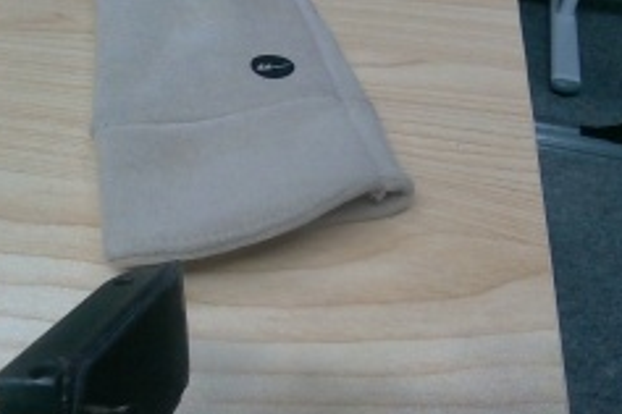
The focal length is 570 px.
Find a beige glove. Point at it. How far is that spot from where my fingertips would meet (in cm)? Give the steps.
Where the fingertips would meet: at (398, 302), depth ≈ 11.2 cm
Beige glove: at (240, 137), depth ≈ 17.0 cm
Ahead = object depth − fingertip depth = 17.0 − 11.2 = 5.8 cm
Right of the fingertips ≈ -4.3 cm
Down from the fingertips ≈ -4.6 cm
Straight-line distance = √(ahead² + right² + down²) = √(5.8² + (-4.3)² + (-4.6)²) = 8.6 cm
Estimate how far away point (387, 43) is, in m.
0.24
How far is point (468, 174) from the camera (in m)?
0.18
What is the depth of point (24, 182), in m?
0.17
